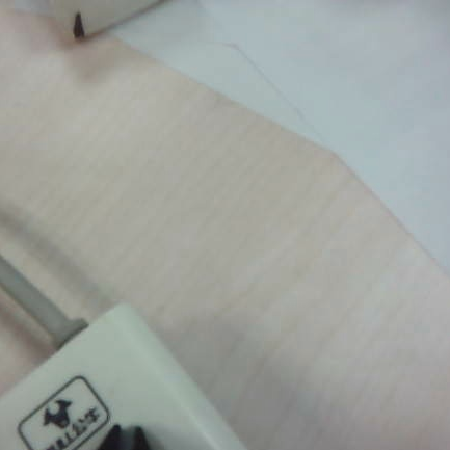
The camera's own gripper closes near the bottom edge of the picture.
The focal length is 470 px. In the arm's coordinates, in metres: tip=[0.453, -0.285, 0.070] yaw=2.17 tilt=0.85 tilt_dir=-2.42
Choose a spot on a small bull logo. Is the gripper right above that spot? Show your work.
Small bull logo: pixel (61, 418)
Spot straight below the gripper: (126, 439)
Gap right in the image ≈ -0.012 m
Gap up in the image ≈ 0.003 m
Image right, in the arm's axes = (cos(yaw), sin(yaw)) = (cos(2.17), sin(2.17)) = (-0.564, 0.826)
Image up, in the arm's axes = (-sin(yaw), cos(yaw)) = (-0.826, -0.564)
Move = gap right × image right + gap up × image up = -0.012 × (-0.564, 0.826) + 0.003 × (-0.826, -0.564) = (0.004, -0.012) m
New position = tip + move = (0.453, -0.285) + (0.004, -0.012) = (0.457, -0.297) m
Distance to move = √(0.004² + (-0.012)²) = 0.013 m
Lined up (within 0.02 m)? 0.013 < 0.02, so yes
